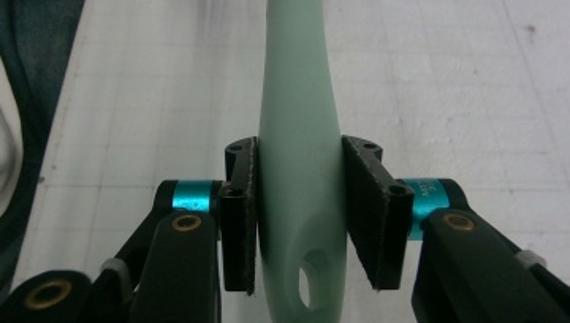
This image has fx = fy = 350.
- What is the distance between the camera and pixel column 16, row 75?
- The camera is 258 millimetres from pixel column 16, row 75.
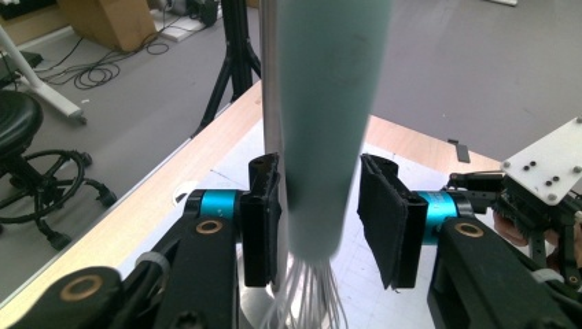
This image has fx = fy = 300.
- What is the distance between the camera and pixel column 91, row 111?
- The camera is 1506 millimetres from pixel column 91, row 111.
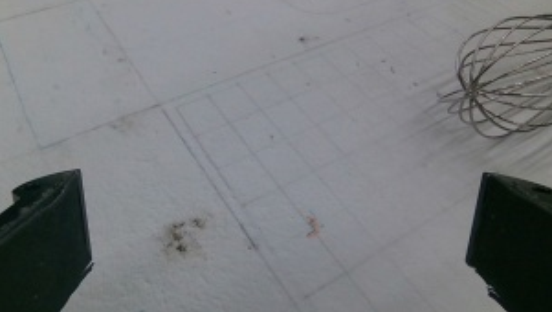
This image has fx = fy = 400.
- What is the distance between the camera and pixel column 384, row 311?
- The camera is 155 millimetres from pixel column 384, row 311.
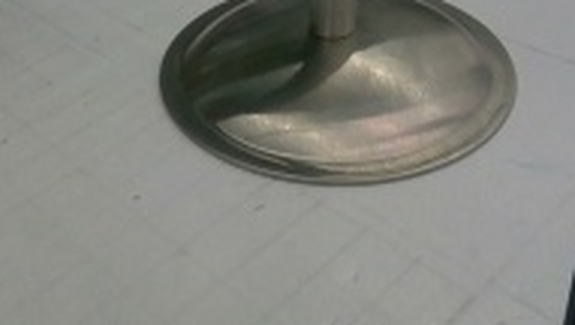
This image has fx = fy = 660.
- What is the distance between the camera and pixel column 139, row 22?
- The camera is 323 millimetres from pixel column 139, row 22.
